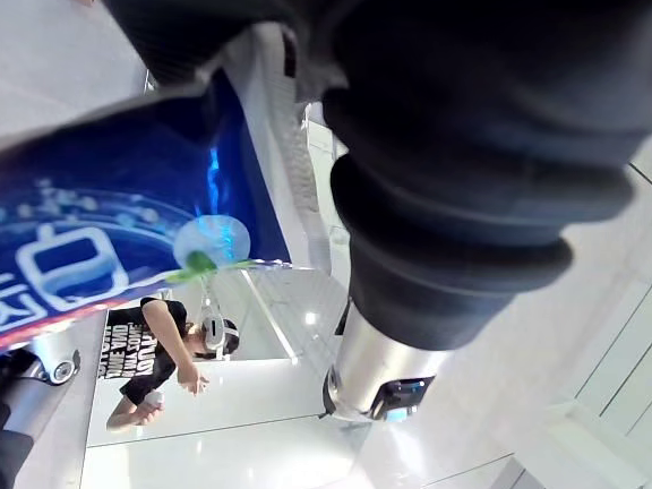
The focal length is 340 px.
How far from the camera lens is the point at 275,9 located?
9.7 centimetres

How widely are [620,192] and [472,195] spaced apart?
0.039m

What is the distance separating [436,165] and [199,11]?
11.4cm

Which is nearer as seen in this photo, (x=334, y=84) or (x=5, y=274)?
(x=334, y=84)

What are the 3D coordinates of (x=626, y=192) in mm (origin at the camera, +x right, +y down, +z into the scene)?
(85, -14, 94)

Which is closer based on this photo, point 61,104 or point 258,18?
point 258,18

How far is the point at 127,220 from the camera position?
0.484 feet

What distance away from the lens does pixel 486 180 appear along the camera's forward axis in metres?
0.085

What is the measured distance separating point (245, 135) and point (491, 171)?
7.8cm

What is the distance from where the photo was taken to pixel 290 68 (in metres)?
0.106

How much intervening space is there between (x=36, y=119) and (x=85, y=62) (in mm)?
67

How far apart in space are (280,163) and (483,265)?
0.078m

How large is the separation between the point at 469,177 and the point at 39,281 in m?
0.169

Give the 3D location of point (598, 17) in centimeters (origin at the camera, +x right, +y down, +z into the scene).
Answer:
(5.3, -4.4, 6.5)

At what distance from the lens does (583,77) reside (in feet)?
0.226

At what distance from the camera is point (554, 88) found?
0.230ft

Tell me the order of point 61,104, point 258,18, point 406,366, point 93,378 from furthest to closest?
1. point 93,378
2. point 61,104
3. point 406,366
4. point 258,18

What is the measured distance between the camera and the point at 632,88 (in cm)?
7.2

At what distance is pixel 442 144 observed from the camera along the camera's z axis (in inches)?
3.32

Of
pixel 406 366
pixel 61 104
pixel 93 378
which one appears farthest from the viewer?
pixel 93 378

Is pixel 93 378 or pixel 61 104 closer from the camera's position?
pixel 61 104

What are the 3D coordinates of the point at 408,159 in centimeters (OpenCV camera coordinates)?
(2.1, -2.2, 8.8)

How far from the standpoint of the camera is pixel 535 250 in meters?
0.114
